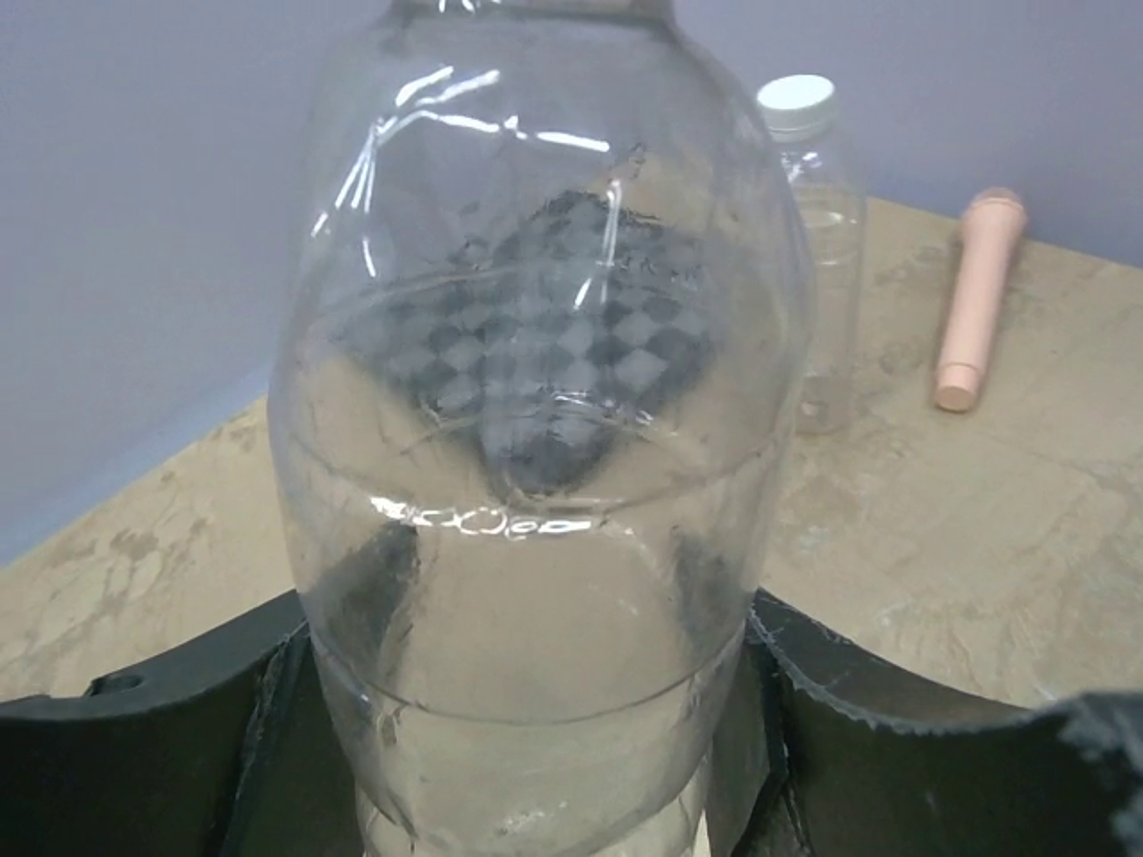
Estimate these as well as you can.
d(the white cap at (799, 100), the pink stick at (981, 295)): 0.26 m
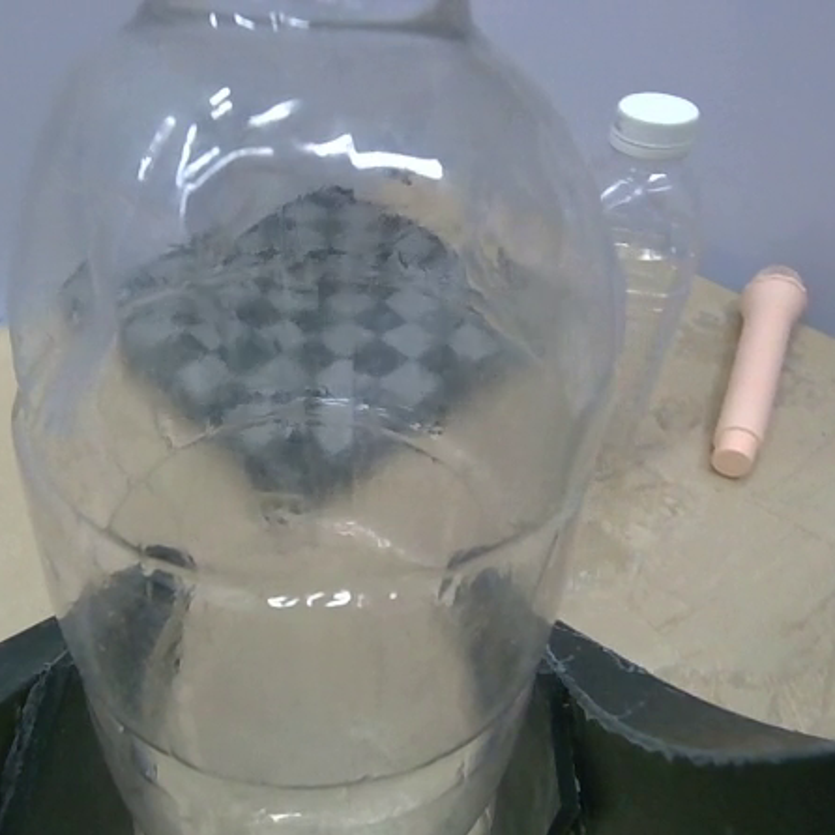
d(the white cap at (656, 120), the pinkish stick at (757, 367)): 0.26 m
